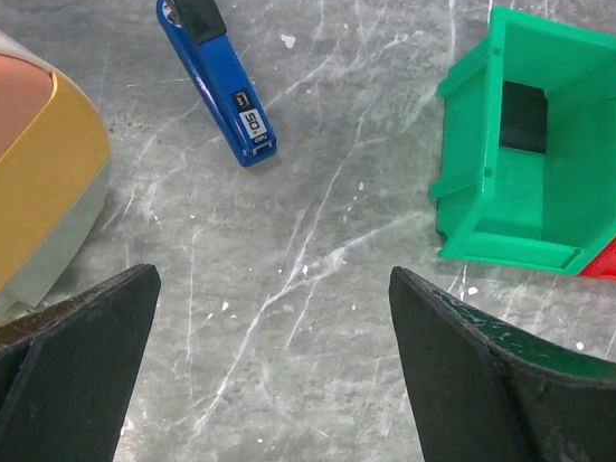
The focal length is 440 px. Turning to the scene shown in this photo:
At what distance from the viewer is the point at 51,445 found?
0.086m

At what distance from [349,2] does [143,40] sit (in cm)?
17.8

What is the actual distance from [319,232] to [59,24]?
25.7cm

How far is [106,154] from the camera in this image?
22.7cm

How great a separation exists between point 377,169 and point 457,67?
108 millimetres

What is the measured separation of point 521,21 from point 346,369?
0.288 meters

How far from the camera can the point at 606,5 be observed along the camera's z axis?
438 mm

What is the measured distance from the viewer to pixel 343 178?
360mm

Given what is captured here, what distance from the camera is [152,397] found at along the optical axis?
1.020 ft

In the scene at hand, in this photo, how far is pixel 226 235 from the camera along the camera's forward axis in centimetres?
33.4

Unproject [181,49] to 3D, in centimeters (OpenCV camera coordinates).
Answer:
(-9.8, -14.0, 33.0)

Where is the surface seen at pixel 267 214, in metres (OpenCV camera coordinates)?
(-0.032, -0.013, 0.343)

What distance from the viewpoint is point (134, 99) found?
0.329 metres

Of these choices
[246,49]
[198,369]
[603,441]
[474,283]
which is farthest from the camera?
[474,283]

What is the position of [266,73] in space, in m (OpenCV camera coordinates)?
(-0.034, -0.129, 0.354)

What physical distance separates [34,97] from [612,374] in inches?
6.89

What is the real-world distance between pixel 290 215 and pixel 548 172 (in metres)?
0.236

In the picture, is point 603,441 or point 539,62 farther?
point 539,62

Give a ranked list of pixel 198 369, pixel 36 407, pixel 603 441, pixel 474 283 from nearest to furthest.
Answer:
pixel 603 441 < pixel 36 407 < pixel 198 369 < pixel 474 283

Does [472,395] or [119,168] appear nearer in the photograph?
[472,395]

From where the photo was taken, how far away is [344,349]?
1.133 ft

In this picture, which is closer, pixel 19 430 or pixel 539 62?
pixel 19 430

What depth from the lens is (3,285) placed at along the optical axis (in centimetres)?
21.0
